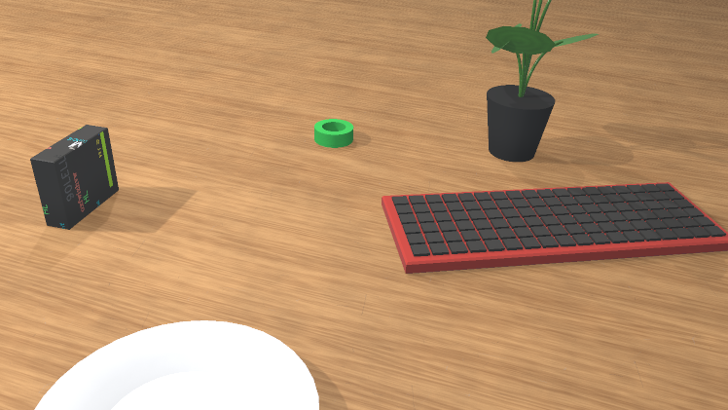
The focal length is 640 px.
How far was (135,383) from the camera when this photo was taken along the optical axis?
0.48 m

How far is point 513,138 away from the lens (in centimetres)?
80.5

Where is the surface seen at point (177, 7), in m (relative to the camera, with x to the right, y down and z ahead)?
(-0.417, -0.442, 1.434)

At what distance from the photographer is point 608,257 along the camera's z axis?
0.64m

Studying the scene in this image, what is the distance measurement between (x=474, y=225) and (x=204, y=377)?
31.4 cm

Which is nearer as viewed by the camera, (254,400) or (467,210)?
(254,400)

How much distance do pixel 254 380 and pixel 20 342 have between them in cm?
19.6

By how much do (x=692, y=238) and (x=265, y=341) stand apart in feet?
1.49

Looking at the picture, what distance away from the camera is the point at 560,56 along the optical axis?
1.23 meters

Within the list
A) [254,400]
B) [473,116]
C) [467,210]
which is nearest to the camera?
[254,400]

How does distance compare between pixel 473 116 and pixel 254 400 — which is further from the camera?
pixel 473 116

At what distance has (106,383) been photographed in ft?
1.54

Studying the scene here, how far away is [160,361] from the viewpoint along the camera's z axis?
0.49 m

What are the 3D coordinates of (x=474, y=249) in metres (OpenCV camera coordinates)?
(0.108, 0.044, 0.620)

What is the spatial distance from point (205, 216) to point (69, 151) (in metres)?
0.15

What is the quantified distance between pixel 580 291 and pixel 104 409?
0.42 m

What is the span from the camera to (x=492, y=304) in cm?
57.6

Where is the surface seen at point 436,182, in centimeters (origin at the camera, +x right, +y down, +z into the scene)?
(8.8, -2.7, 77.1)

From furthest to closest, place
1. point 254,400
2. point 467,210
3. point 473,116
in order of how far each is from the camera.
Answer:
1. point 473,116
2. point 467,210
3. point 254,400

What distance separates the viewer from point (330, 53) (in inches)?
47.00

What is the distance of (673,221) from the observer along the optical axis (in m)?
0.68

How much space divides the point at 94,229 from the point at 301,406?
0.33m
